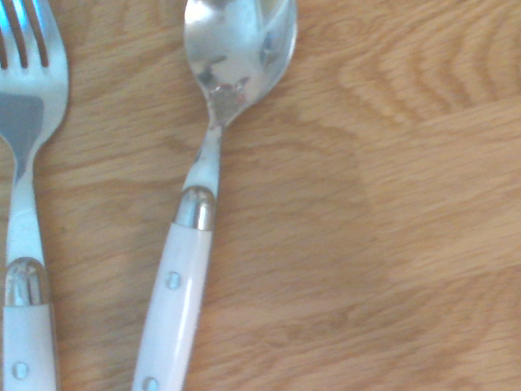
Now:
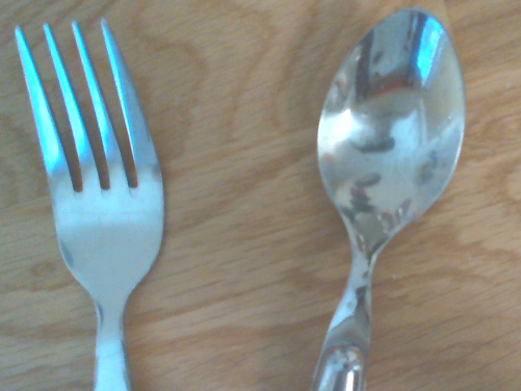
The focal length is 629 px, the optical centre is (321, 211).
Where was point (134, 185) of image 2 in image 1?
[46, 65]
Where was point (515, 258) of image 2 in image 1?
[343, 134]
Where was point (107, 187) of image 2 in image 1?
[26, 66]
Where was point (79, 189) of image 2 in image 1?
[5, 66]
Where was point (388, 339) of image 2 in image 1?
[242, 194]
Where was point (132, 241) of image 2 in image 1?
[43, 109]
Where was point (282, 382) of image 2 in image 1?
[158, 223]
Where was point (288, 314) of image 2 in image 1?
[165, 172]
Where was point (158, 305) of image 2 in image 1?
[63, 160]
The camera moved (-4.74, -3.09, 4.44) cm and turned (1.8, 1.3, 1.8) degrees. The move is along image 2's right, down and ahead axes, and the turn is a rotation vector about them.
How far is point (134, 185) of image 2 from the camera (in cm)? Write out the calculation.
In image 1: (46, 65)
Lens distortion: small
Without the rotation = (46, 65) rotated by (-1.8, -1.3, -1.8) degrees = (27, 93)
Shift in x = 27 − 134 = -107 px
Pixels from centre = 27 − 321 = -294 px
Depth = (focal length × move right − pixels from centre × move ahead) / shift = (629 × (-4.74) − (-294) × 4.44) / (-107) = (-2981.46 − (-1305.36)) / (-107) = -1676.1 / (-107) = 15.7 cm
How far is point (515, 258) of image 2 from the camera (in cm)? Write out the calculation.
In image 1: (343, 134)
Lens distortion: small
Without the rotation = (343, 134) rotated by (-1.8, -1.3, -1.8) degrees = (327, 154)
Shift in x = 327 − 515 = -188 px
Pixels from centre = 327 − 321 = 6 px
Depth = (focal length × move right − pixels from centre × move ahead) / shift = (629 × (-4.74) − 6 × 4.44) / (-188) = (-2981.46 − 26.64) / (-188) = -3008.1 / (-188) = 16.0 cm
